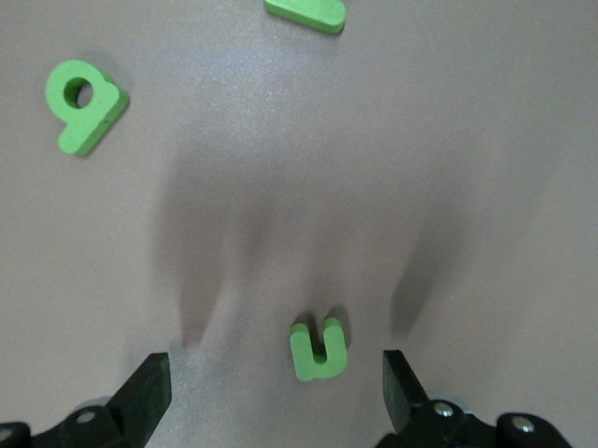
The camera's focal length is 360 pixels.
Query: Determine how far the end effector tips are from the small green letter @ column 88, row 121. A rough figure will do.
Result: About 12 cm
